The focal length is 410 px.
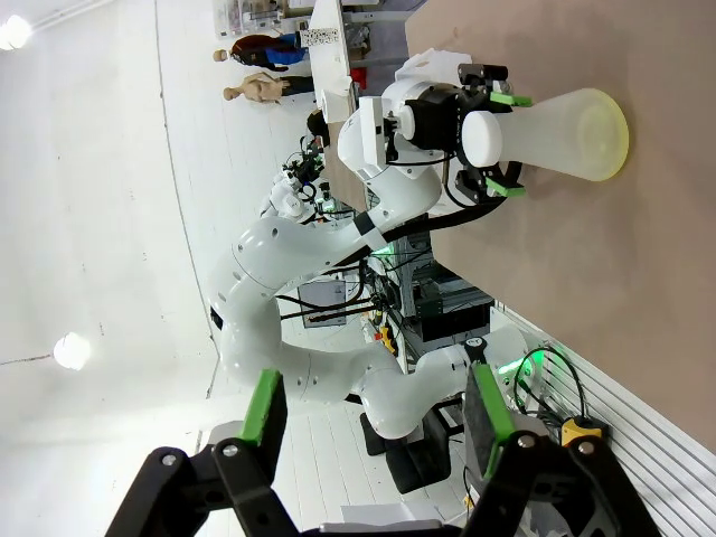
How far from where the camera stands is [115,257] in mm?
3818

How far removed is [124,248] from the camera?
12.548 feet

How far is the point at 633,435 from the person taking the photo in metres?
0.543

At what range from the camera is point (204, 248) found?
4.076 meters

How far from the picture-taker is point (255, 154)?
3972 mm

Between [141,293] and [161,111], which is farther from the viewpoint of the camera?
[141,293]

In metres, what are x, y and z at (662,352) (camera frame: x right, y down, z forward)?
(0.323, 0.085, 0.341)

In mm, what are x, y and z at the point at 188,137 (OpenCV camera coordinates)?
(-1754, -1399, 3722)

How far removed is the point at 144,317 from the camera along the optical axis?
4068mm

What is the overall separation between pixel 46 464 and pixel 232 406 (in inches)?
82.73

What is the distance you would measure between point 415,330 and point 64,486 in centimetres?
339.5

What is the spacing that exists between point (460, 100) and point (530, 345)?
61.9 cm

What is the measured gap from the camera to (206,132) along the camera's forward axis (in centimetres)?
376.0

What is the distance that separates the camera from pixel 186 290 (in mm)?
4132

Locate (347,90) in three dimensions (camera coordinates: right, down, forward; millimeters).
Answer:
(-49, -715, 1463)

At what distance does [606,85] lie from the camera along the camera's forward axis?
0.347 metres

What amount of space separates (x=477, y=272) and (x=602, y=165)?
1.410ft

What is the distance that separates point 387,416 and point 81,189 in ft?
14.003

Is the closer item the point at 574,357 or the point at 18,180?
the point at 574,357

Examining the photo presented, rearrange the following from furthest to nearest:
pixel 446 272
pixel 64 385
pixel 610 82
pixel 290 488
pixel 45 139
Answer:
1. pixel 64 385
2. pixel 45 139
3. pixel 290 488
4. pixel 446 272
5. pixel 610 82

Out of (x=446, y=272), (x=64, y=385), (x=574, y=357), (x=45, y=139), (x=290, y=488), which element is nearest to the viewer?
(x=574, y=357)

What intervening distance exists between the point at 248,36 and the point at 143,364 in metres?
3.763

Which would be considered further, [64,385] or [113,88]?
[64,385]
